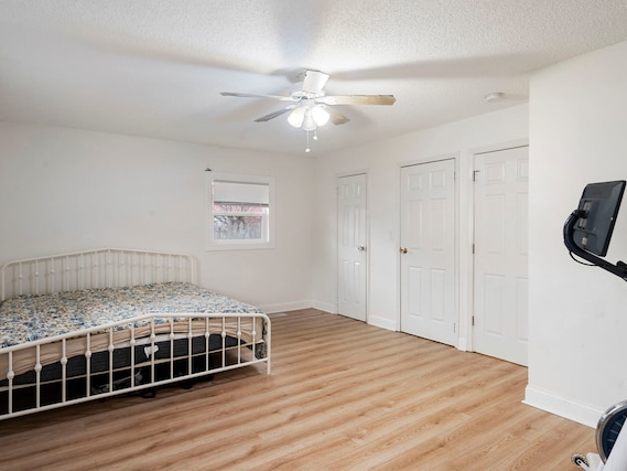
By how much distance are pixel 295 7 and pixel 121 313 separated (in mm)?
2626

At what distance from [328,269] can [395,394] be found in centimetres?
300

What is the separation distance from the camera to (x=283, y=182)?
230 inches

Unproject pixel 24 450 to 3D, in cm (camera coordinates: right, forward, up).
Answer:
(-163, 221, -121)

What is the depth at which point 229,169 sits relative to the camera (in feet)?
17.7

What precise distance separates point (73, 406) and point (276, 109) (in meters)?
2.87

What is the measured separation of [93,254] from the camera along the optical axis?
178 inches

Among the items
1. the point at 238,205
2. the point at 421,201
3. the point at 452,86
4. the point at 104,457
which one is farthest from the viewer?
the point at 238,205

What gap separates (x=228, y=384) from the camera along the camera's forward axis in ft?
10.4

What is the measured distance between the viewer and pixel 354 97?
8.75 ft

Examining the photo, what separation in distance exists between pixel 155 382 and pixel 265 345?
2.97 feet

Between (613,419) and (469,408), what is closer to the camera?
(613,419)

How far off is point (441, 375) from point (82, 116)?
13.7 ft

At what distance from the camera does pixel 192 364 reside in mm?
3209

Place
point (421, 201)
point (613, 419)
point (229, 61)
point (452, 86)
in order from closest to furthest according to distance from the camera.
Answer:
point (613, 419) → point (229, 61) → point (452, 86) → point (421, 201)

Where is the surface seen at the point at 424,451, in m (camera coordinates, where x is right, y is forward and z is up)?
(0.63, 2.22, -1.22)

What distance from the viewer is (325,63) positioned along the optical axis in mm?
2635

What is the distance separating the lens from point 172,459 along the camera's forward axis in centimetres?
213

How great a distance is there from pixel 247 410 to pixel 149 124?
3.10m

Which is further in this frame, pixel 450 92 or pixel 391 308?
pixel 391 308

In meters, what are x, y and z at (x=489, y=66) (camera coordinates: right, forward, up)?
(1.22, 2.71, 1.17)

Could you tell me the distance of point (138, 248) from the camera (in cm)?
479

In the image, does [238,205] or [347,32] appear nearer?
[347,32]
